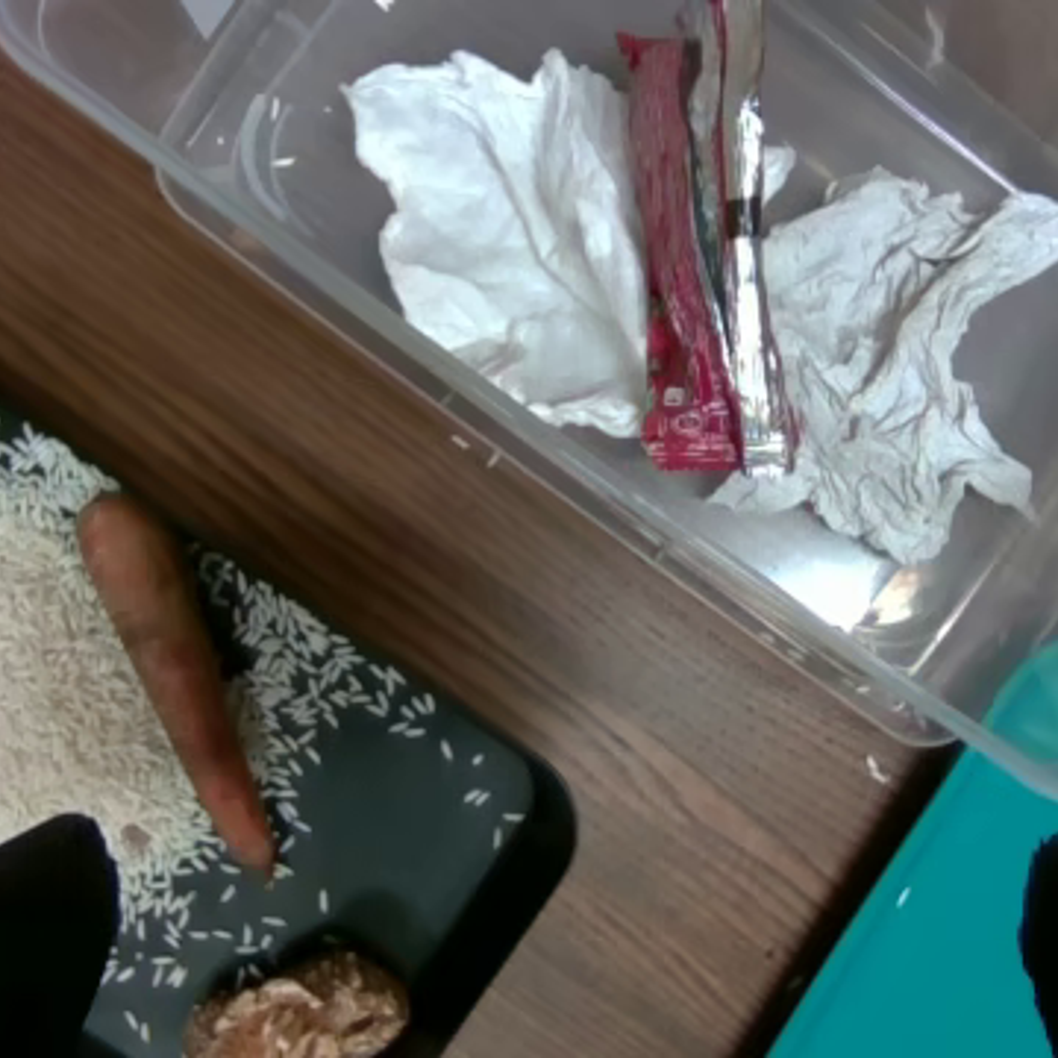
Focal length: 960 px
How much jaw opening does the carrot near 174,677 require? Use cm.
2.2 centimeters

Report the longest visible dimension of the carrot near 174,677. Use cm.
12.0 centimeters

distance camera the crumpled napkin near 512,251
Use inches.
11.5 inches

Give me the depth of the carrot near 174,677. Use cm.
27.8 centimeters

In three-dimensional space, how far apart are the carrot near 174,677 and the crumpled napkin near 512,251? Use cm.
16.2 centimeters

